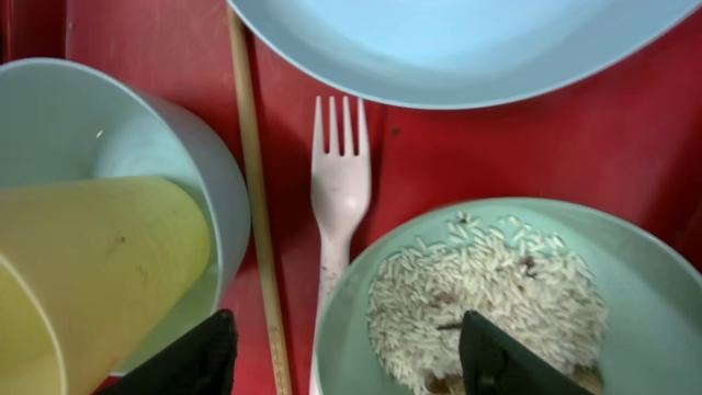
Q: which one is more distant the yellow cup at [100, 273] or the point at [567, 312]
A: point at [567, 312]
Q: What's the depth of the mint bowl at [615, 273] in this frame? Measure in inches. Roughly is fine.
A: 5
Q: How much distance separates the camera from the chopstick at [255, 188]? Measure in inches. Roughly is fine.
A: 6
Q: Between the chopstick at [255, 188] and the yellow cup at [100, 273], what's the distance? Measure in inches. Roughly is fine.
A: 3
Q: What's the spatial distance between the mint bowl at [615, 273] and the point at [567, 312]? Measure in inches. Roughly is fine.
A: 1
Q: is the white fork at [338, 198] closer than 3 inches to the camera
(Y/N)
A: N
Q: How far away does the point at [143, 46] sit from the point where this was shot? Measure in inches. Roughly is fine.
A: 6
